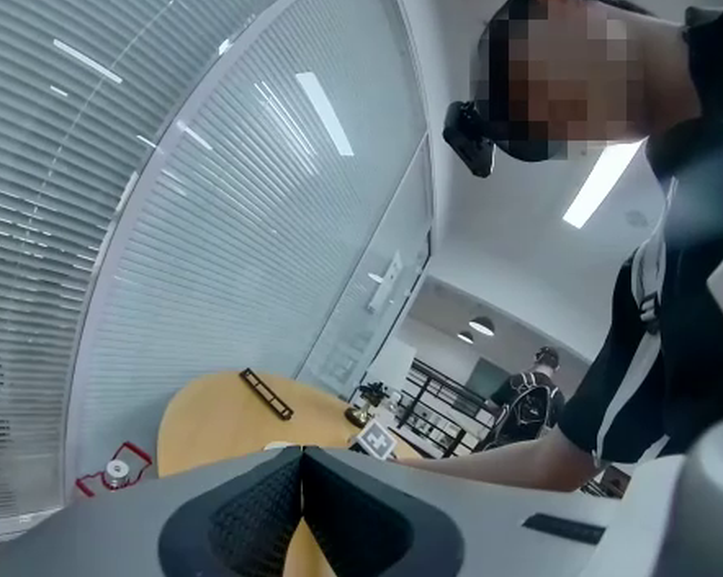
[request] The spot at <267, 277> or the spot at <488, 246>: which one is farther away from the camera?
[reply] the spot at <488, 246>
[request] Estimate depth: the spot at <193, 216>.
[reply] 505 mm
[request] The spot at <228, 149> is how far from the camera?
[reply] 520 mm
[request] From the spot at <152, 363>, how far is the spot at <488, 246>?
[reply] 3630 mm
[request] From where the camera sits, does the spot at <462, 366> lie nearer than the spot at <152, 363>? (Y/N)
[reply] N
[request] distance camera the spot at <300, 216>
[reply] 853 mm
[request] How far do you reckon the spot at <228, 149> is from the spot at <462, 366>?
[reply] 5404 mm
